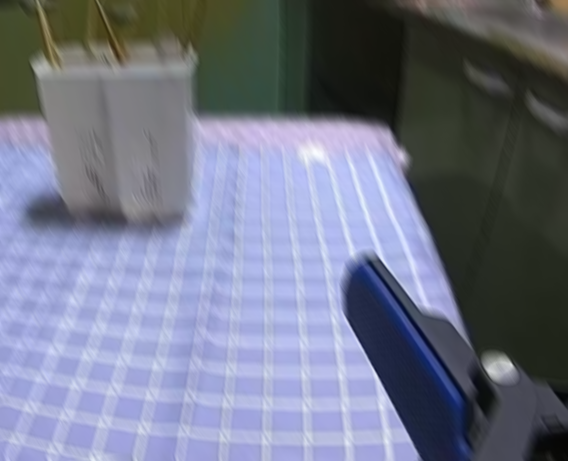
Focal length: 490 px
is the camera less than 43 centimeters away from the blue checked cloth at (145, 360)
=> yep
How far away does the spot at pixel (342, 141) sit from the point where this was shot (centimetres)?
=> 63.5
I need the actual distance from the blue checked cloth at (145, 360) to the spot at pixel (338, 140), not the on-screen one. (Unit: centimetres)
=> 40.3
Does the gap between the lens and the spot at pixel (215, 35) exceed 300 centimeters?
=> nope
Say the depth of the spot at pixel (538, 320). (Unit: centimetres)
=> 82.5
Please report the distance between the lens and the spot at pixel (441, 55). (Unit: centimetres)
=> 98.6
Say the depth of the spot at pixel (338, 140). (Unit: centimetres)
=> 63.5
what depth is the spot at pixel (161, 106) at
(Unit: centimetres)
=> 39.9
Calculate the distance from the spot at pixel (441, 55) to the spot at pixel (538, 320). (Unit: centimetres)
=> 57.9
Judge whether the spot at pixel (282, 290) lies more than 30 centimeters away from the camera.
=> yep
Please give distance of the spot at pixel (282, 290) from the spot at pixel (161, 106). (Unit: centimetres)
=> 18.8
